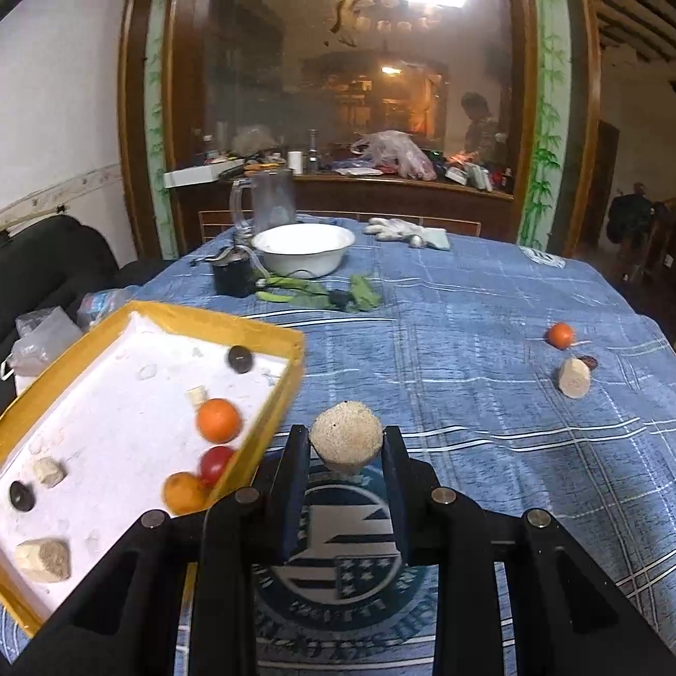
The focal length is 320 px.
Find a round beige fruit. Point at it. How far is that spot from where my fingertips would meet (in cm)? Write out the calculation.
Where the fingertips would meet: at (344, 435), depth ≈ 13.1 cm
Round beige fruit: at (345, 438), depth ≈ 11.6 cm
Ahead = object depth - fingertip depth = 11.6 - 13.1 = -1.5 cm
Right of the fingertips ≈ 0.0 cm
Down from the fingertips ≈ -0.3 cm
Total distance = √(ahead² + right² + down²) = √((-1.5)² + 0.0² + (-0.3)²) = 1.5 cm
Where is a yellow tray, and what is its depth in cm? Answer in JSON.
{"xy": [265, 416], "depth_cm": 21.4}
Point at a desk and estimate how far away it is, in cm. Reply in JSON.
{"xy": [479, 323], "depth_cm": 37.6}
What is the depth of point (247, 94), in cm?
88.6
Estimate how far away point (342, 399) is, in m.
0.28
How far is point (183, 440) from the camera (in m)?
0.23
